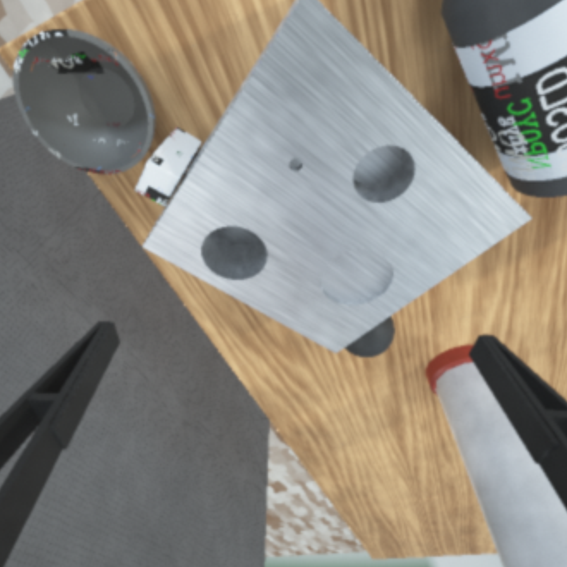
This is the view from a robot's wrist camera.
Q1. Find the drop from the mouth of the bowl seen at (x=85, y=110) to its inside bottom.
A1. 3.3 cm

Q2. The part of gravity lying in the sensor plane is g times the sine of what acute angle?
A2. 41°

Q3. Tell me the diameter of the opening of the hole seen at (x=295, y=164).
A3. 0.8 cm

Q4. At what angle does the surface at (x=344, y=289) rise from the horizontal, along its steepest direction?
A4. 1°

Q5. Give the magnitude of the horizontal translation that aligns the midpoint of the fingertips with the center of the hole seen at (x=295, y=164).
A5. 0.9 cm

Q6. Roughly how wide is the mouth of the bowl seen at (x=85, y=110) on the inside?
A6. 7.8 cm

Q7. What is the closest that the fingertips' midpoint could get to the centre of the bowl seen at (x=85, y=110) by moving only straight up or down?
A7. 13.1 cm

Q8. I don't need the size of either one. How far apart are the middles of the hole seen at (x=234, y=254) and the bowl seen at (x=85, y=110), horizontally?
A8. 12.3 cm

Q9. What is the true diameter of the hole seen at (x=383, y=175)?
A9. 3.4 cm

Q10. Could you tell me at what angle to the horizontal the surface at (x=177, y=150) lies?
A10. 90°

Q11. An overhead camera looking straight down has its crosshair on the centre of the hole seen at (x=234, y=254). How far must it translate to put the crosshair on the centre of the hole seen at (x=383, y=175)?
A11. 10.4 cm

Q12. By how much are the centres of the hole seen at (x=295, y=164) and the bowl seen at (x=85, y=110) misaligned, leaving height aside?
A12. 13.2 cm

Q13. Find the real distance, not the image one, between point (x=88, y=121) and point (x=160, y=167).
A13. 9.3 cm

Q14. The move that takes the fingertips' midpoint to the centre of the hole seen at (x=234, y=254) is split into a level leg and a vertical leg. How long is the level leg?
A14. 6.5 cm

